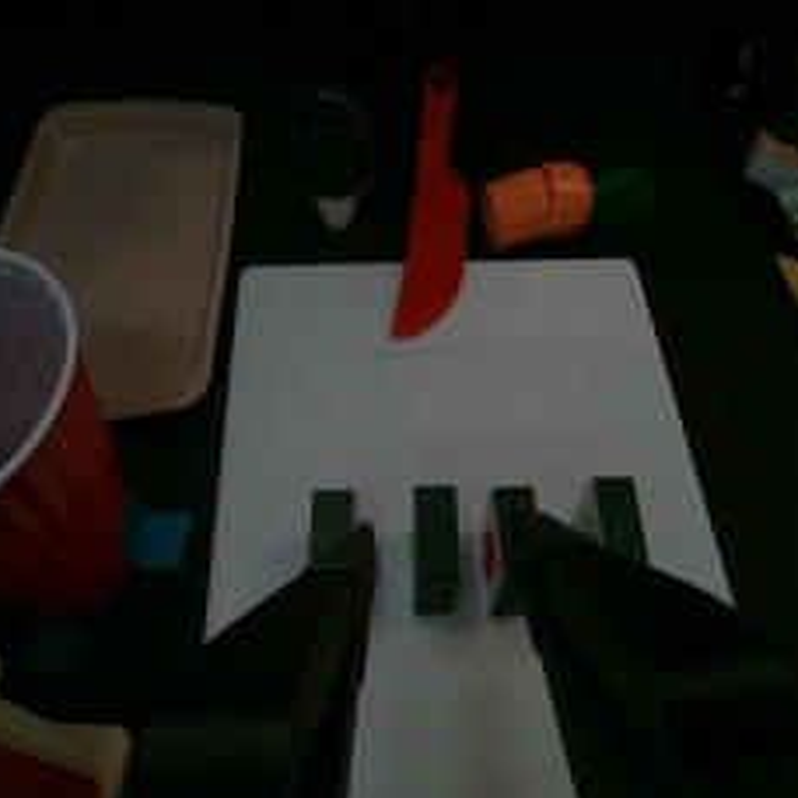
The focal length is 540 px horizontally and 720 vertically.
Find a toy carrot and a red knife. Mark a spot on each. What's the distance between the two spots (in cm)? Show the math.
Toy carrot: at (544, 201), depth: about 33.6 cm
Red knife: at (432, 211), depth: about 35.2 cm
Offset in the image plane: about 7.0 cm
Depth offset = 35.2 - 33.6 = 1.6 cm
Distance = sqrt(offset in the image plane^2 + depth offset^2) = sqrt(7.0^2 + 1.6^2) = 7.2 cm
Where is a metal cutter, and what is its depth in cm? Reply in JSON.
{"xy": [327, 148], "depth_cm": 37.6}
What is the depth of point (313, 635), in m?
0.09
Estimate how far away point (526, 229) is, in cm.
34.1
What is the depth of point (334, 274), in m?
0.33
